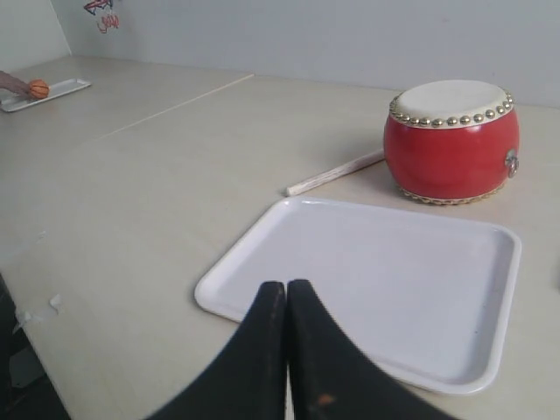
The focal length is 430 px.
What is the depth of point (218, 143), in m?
0.74
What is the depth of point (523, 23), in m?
0.63
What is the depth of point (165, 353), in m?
0.37
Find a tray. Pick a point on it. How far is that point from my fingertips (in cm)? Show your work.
Where the fingertips would meet: at (284, 313), depth: about 12.0 cm
Tray: at (416, 286), depth: about 38.2 cm
Ahead = object depth - fingertip depth = 38.2 - 12.0 = 26.2 cm
Right of the fingertips: about 12.0 cm
Down from the fingertips: about 4.9 cm
Distance = sqrt(ahead^2 + right^2 + down^2) = sqrt(26.2^2 + 12.0^2 + 4.9^2) = 29.2 cm
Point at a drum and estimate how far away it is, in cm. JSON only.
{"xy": [451, 135], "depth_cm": 42.8}
